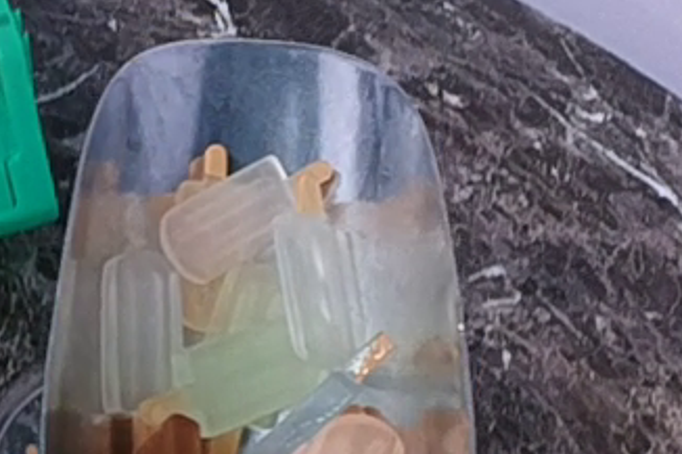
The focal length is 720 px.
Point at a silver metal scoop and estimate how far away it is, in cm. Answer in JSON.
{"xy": [302, 105], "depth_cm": 11.9}
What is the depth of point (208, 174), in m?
0.11
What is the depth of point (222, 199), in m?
0.11
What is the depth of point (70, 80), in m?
0.36
